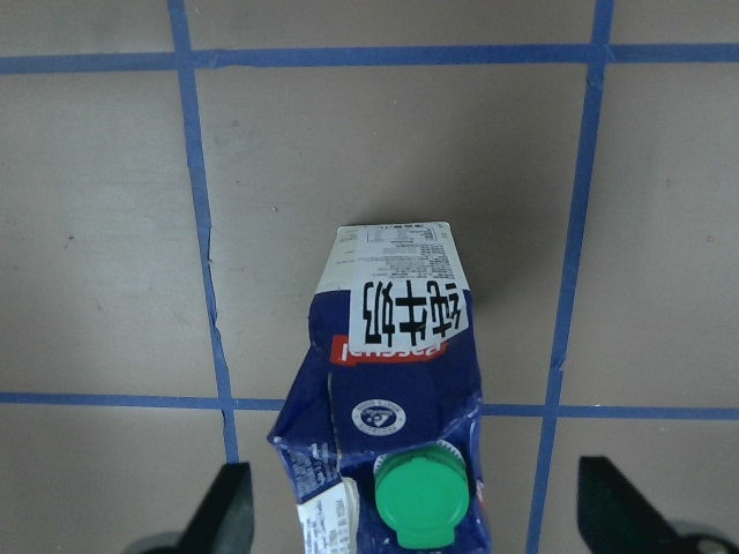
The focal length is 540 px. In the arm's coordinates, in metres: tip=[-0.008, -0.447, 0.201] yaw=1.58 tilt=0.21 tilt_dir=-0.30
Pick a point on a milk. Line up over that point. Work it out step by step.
Milk: at (398, 382)
Going straight down, the gripper lands at: (411, 451)
Gap right in the image ~ -0.004 m
Gap up in the image ~ 0.009 m
Image right, in the arm's axes = (cos(yaw), sin(yaw)) = (cos(1.58), sin(1.58)) = (-0.009, 1.000)
Image up, in the arm's axes = (-sin(yaw), cos(yaw)) = (-1.000, -0.009)
Move = gap right * image right + gap up * image up = -0.004 * (-0.009, 1.000) + 0.009 * (-1.000, -0.009) = (-0.009, -0.004) m
Target = tip + move = (-0.008, -0.447) + (-0.009, -0.004) = (-0.017, -0.451) m
Distance to move = sqrt((-0.009)**2 + (-0.004)**2) = 0.010 m
Lined up to begin with (within 0.02 m)? 0.010 < 0.02, so yes
